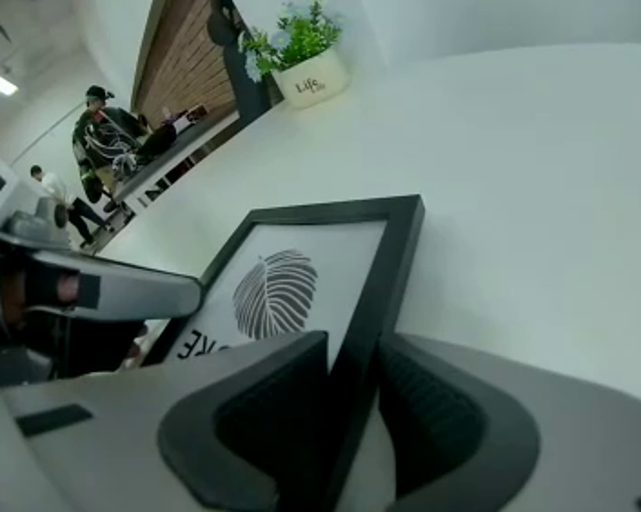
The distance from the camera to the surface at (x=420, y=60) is 37.2 centimetres.
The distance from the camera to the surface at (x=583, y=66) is 16.1 centimetres.
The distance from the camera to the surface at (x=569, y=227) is 10.2 centimetres.
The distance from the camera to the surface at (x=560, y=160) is 12.5 centimetres.
